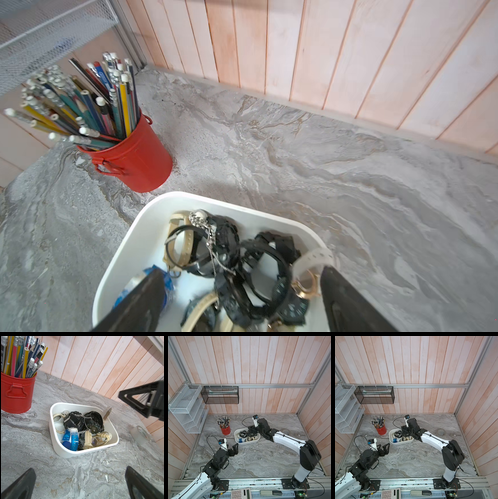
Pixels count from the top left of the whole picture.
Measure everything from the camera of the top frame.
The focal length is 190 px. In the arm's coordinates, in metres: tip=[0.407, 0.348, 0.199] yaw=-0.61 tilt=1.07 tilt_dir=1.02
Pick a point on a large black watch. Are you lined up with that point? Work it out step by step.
Large black watch: at (264, 266)
Going straight down, the gripper lands at: (261, 299)
Offset right in the image ≈ 0.006 m
Offset up in the image ≈ 0.036 m
Image right, in the arm's axes = (cos(yaw), sin(yaw)) = (cos(-0.61), sin(-0.61)) = (0.820, -0.573)
Image up, in the arm's axes = (-sin(yaw), cos(yaw)) = (0.573, 0.820)
Move = offset right × image right + offset up × image up = 0.006 × (0.820, -0.573) + 0.036 × (0.573, 0.820) = (0.026, 0.026) m
New position = tip + move = (0.407, 0.348) + (0.026, 0.026) = (0.433, 0.374) m
Length of the move = √(0.026² + 0.026²) = 0.037 m
Lined up (within 0.02 m)? 0.037 ≥ 0.02, so no
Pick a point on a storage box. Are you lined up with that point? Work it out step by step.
Storage box: at (122, 249)
Going straight down, the gripper lands at: (261, 299)
Offset right in the image ≈ -0.167 m
Offset up in the image ≈ 0.048 m
Image right, in the arm's axes = (cos(yaw), sin(yaw)) = (cos(-0.61), sin(-0.61)) = (0.820, -0.573)
Image up, in the arm's axes = (-sin(yaw), cos(yaw)) = (0.573, 0.820)
Move = offset right × image right + offset up × image up = -0.167 × (0.820, -0.573) + 0.048 × (0.573, 0.820) = (-0.109, 0.135) m
New position = tip + move = (0.407, 0.348) + (-0.109, 0.135) = (0.298, 0.483) m
Length of the move = √((-0.109)² + 0.135²) = 0.174 m
Lined up (within 0.02 m)? 0.174 ≥ 0.02, so no
